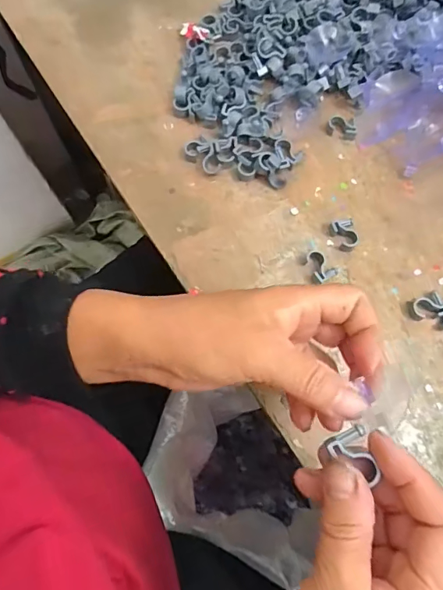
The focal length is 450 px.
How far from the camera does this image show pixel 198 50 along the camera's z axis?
1.297ft

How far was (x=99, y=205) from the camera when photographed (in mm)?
1004

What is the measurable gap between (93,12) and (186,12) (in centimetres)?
8.9

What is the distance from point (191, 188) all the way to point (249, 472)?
0.590 metres

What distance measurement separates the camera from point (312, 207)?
359 millimetres

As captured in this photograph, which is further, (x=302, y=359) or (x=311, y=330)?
(x=311, y=330)

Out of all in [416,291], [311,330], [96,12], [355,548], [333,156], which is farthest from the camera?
[96,12]

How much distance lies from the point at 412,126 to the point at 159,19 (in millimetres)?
254

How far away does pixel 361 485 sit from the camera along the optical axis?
0.629 ft

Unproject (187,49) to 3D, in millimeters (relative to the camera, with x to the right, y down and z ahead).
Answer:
(-31, -222, 401)

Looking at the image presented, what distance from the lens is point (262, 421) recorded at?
2.624 feet

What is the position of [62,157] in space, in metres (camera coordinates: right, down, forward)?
(-0.366, -0.318, 1.019)

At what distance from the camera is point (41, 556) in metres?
0.253

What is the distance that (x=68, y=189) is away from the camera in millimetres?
1125

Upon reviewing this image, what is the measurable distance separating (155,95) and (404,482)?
350mm

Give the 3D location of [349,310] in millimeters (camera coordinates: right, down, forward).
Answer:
(68, 8, 239)

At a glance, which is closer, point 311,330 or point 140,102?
point 311,330

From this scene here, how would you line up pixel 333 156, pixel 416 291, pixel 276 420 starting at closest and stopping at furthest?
pixel 276 420, pixel 416 291, pixel 333 156

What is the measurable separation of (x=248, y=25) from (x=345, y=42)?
3.61 inches

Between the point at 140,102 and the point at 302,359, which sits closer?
the point at 302,359

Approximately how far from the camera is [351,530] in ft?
0.611

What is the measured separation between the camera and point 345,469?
0.631 feet

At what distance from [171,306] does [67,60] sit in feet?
1.000
